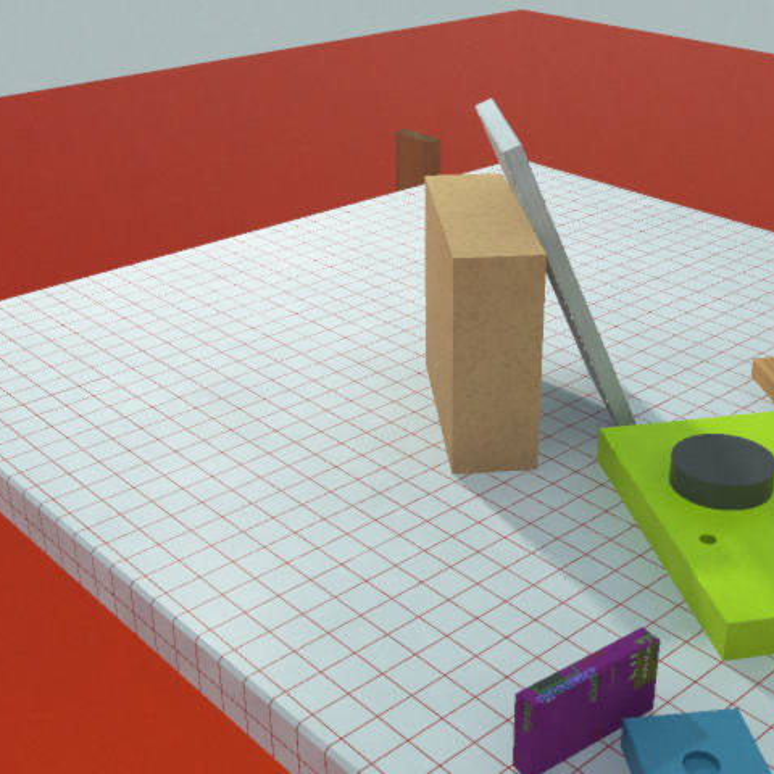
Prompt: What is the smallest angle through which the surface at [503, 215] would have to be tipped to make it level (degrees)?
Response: 0

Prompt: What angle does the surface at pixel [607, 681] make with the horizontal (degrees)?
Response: 90

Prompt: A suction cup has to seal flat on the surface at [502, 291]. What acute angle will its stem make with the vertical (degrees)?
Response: 90

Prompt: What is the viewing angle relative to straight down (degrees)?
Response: 63

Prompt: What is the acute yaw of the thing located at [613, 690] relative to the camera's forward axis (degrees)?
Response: 56

